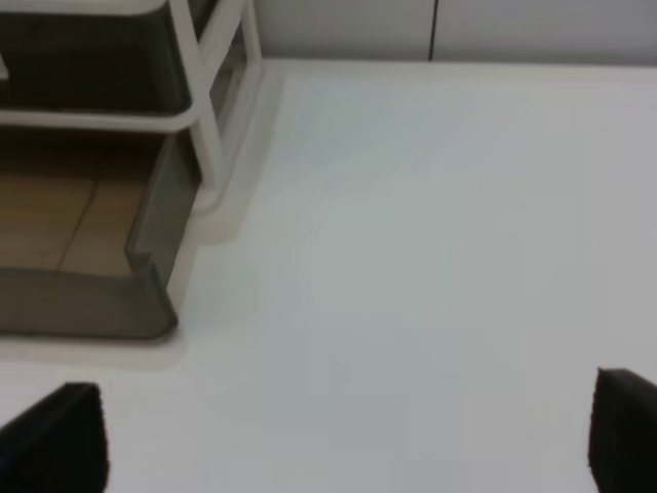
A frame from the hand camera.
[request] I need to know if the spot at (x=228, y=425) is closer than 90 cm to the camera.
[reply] yes
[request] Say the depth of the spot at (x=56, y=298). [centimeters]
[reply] 39.7 cm
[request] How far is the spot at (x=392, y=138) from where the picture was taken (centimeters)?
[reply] 56.2 cm
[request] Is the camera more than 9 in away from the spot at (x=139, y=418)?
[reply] yes
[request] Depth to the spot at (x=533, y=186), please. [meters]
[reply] 0.516 m
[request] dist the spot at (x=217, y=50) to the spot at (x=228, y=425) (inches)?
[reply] 11.2 in
